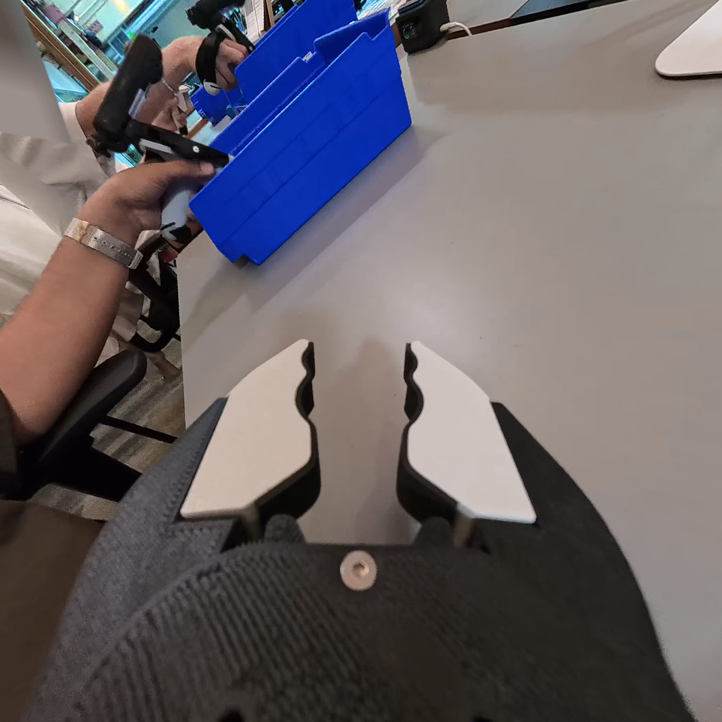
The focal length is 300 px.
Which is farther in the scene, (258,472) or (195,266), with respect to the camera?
(195,266)

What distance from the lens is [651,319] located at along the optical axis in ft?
0.474

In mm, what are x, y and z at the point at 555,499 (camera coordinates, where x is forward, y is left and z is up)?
(67, -43, -30)

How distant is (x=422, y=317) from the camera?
0.709 feet

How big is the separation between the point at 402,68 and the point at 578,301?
57.1 cm

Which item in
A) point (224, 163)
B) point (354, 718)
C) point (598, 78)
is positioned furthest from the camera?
point (224, 163)

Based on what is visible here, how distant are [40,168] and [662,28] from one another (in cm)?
110.6

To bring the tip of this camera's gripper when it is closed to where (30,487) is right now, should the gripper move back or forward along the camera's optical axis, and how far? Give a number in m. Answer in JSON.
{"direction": "forward", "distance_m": 0.167}

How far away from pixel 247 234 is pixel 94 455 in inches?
12.59

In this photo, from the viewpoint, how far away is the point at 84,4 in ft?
13.319

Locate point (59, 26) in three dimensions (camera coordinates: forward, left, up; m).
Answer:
(4.126, 4.100, 4.551)

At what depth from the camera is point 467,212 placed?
0.248 m

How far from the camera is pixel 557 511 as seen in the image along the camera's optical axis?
0.210ft

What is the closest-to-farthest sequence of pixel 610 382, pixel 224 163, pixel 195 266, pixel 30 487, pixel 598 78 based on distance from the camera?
pixel 610 382 → pixel 598 78 → pixel 30 487 → pixel 224 163 → pixel 195 266

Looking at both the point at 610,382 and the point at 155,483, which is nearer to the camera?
the point at 155,483

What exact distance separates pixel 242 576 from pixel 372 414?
5.86 inches

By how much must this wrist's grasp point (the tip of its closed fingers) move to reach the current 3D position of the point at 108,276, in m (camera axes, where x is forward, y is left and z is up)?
(0.211, 0.297, 0.093)

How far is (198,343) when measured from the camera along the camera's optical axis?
0.371 meters

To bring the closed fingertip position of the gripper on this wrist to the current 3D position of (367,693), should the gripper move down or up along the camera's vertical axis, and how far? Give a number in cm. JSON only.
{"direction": "down", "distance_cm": 4.9}

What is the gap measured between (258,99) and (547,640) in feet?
2.008

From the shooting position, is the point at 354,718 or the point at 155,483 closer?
the point at 354,718

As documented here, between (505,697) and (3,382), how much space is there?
0.469 m

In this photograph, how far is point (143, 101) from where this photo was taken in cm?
34.0

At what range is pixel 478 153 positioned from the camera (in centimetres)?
28.1

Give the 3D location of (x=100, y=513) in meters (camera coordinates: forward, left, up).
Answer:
(1.503, 1.290, -0.757)

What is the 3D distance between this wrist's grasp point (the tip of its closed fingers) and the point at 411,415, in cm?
4.8

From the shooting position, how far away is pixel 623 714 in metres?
0.038
